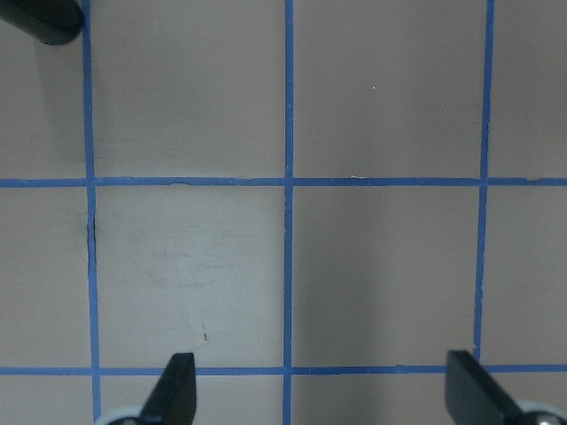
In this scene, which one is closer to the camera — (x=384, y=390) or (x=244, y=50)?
(x=244, y=50)

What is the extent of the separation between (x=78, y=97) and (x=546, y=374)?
0.682 m

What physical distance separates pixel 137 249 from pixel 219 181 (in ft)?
0.429

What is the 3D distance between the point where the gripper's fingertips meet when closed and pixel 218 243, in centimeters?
36.0

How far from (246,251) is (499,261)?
0.317m

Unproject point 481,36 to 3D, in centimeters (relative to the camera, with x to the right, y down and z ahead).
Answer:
(23.5, -21.2, 49.5)

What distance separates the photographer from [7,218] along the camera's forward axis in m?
0.500

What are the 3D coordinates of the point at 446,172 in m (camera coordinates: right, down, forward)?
(0.197, -0.049, 0.506)

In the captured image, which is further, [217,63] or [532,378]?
[532,378]

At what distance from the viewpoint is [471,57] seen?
1.630 feet

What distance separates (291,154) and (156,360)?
310mm

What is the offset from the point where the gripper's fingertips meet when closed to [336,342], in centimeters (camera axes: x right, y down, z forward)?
(5.0, 10.7, 35.8)

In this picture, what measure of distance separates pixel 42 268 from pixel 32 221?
0.059 m

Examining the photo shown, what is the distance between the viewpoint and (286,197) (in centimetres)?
50.4

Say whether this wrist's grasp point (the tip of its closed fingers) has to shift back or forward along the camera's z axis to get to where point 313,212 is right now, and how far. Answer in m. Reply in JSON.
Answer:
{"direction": "forward", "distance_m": 0.346}

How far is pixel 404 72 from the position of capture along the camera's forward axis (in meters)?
0.497

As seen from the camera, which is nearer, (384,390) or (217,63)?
(217,63)

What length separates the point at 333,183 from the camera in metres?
0.504

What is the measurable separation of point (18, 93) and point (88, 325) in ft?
0.968

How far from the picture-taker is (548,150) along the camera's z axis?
0.506m

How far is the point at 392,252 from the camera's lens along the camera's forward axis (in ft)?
1.677

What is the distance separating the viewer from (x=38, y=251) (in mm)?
503

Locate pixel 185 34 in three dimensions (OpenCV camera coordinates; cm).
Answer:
(-12.2, -21.2, 48.9)

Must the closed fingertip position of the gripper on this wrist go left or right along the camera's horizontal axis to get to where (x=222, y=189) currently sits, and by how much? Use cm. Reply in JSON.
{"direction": "left", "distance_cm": 9.1}

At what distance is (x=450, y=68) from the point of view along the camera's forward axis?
1.631 feet
